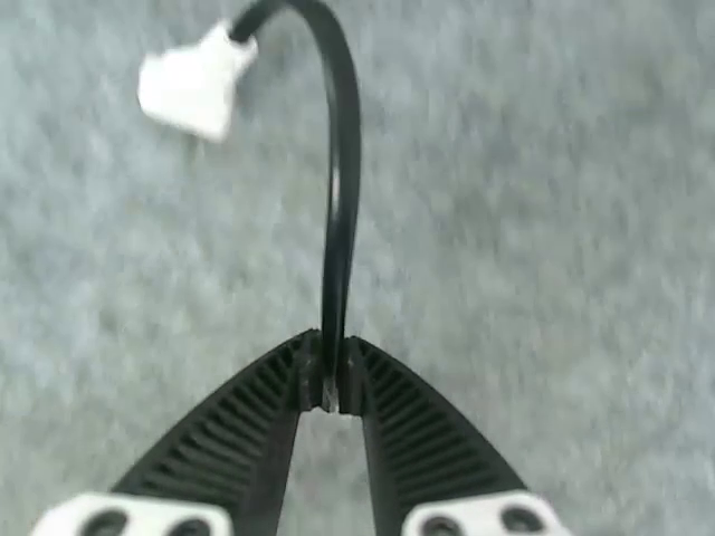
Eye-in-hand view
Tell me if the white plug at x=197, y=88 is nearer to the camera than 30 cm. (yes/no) Yes.
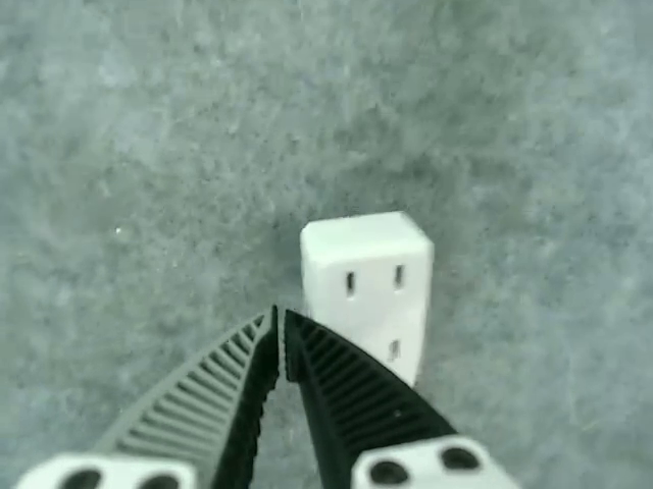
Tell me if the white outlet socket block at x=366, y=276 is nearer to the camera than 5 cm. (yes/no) No.
